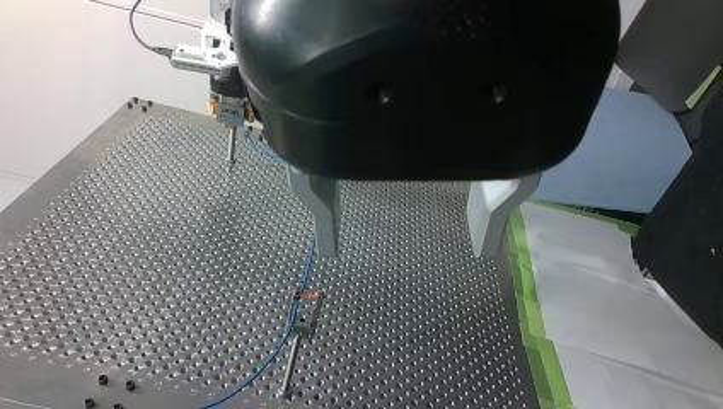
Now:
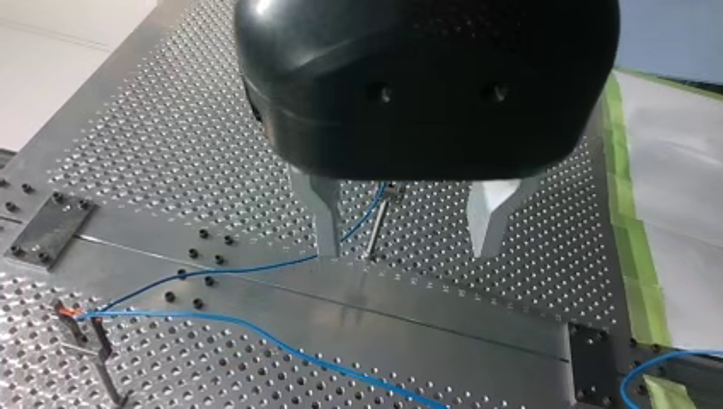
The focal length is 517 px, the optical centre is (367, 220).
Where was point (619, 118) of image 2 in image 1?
[524, 243]
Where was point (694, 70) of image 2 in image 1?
[585, 197]
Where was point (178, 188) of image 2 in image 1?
[80, 330]
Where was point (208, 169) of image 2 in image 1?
[115, 308]
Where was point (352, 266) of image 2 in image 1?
[265, 407]
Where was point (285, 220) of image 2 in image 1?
[195, 360]
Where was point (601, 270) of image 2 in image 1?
[517, 394]
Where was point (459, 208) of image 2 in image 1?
[377, 337]
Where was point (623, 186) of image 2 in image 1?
[531, 308]
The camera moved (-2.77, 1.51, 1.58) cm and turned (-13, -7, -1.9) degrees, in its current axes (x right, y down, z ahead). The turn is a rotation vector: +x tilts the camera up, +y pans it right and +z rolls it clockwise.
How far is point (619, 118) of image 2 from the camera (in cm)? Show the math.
Match in image 1: (524, 243)
Lens distortion: small
With the camera's turn undone = (524, 243) rotated by (13, 7, 1.9) degrees = (600, 129)
Disparity in x = 600 − 619 = -19 px
Pixels from centre = 600 − 367 = 233 px
Depth = (focal length × move right − pixels from centre × move ahead) / disparity = (517 × (-2.77) − 233 × 1.58) / (-19) = (-1432.09 − 368.14) / (-19) = -1800.23 / (-19) = 94.7 cm
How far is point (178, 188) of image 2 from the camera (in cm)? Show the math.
Match in image 1: (80, 330)
Lens distortion: small
With the camera's turn undone = (80, 330) rotated by (13, 7, 1.9) degrees = (161, 200)
Disparity in x = 161 − 178 = -17 px
Pixels from centre = 161 − 367 = -206 px
Depth = (focal length × move right − pixels from centre × move ahead) / disparity = (517 × (-2.77) − (-206) × 1.58) / (-17) = (-1432.09 − (-325.48)) / (-17) = -1106.61 / (-17) = 65.1 cm
